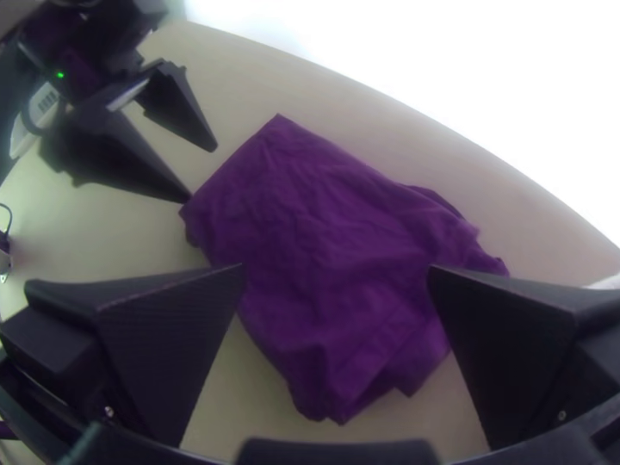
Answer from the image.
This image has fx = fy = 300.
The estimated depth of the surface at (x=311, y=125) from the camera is 15in.
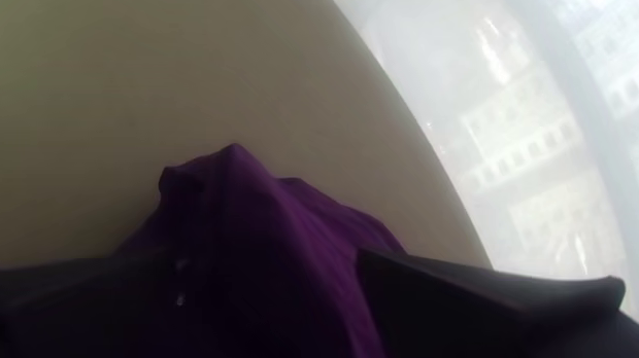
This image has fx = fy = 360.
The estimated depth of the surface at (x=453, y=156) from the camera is 26in.
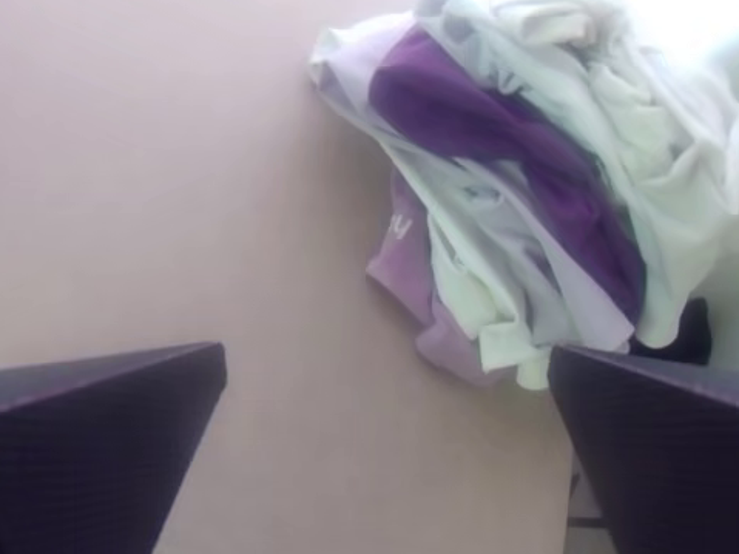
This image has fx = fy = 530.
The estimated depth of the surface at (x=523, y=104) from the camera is 12in.
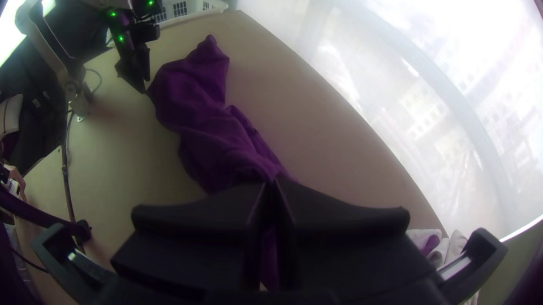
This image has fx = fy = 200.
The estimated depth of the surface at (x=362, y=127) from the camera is 19in.
